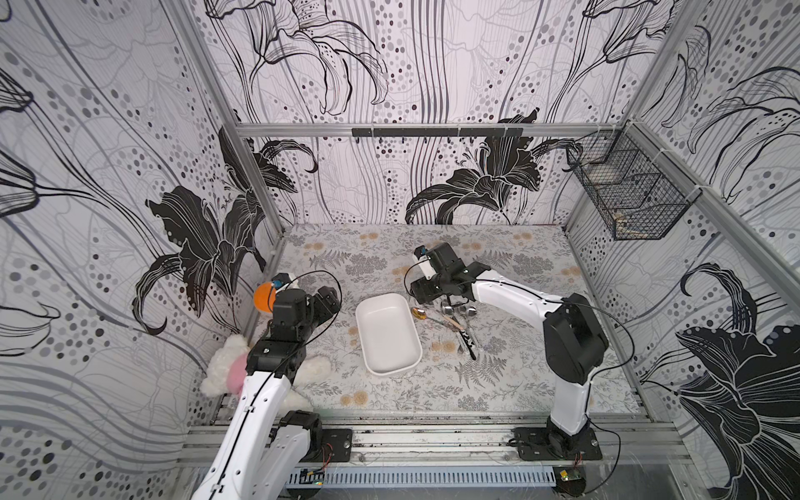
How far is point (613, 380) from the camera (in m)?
0.85
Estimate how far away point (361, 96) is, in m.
0.88
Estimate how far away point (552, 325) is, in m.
0.49
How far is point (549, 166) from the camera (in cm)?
107.1
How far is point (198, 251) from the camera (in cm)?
79.7
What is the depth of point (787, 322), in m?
0.55
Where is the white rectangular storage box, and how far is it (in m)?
(389, 334), 0.940 m
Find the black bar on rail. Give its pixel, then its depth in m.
(356, 132), 0.925 m
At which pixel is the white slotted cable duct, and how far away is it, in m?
(491, 474), 0.716 m
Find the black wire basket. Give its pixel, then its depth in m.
(630, 181), 0.911 m
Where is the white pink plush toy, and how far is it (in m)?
(229, 366), 0.778 m
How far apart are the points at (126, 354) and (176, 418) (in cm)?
24.4
